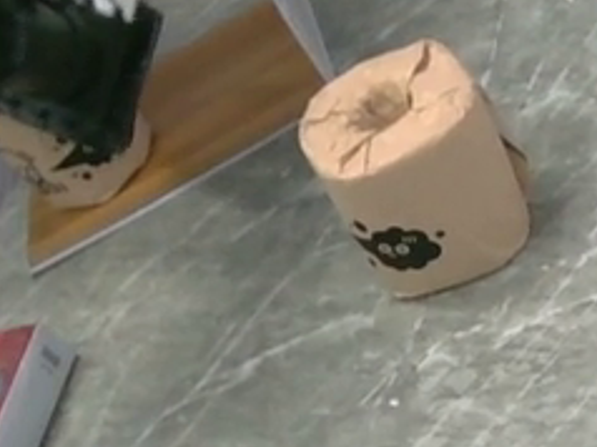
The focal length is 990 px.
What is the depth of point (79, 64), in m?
0.591
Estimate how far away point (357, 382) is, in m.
0.605
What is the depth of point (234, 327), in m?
0.679
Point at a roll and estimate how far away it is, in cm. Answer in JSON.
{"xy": [410, 154], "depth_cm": 52.9}
